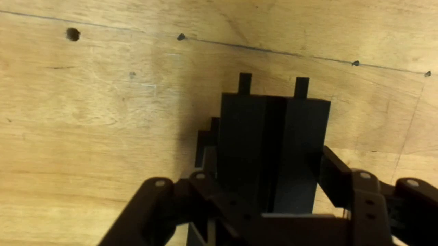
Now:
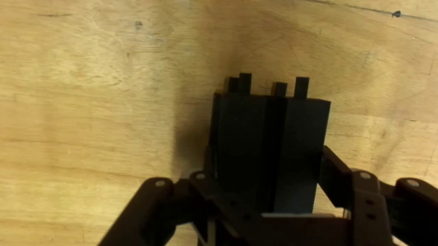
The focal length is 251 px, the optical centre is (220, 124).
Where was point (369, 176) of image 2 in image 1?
on the gripper
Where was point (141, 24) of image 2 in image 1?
[134, 74]
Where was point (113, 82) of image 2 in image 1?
[110, 122]
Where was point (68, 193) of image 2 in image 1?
[70, 217]
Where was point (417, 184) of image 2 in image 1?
on the gripper
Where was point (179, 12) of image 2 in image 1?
[167, 64]
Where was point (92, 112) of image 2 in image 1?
[92, 147]
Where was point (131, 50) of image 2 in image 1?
[126, 95]
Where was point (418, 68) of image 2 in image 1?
[376, 107]
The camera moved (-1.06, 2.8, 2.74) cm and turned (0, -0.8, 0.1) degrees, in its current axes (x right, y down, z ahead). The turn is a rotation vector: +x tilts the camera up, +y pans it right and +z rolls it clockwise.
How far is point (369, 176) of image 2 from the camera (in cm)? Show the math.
Match in image 1: it moves with the camera, so can't triangulate
Depth by eye ≈ 12.1 cm
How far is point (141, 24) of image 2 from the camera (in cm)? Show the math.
Match in image 1: (134, 74)
Lens distortion: small
With the camera's turn undone = (134, 74) rotated by (0, 0.8, -0.1) degrees = (138, 74)
Parallax in y = 74 − 24 = 50 px
Pixels from centre = 74 − 124 = -50 px
Depth = (focal length × move down − pixels from centre × move ahead) / parallax = (251 × 2.8 − (-50) × 2.74) / 50 = (702.8 − (-137)) / 50 = 839.8 / 50 = 16.8 cm
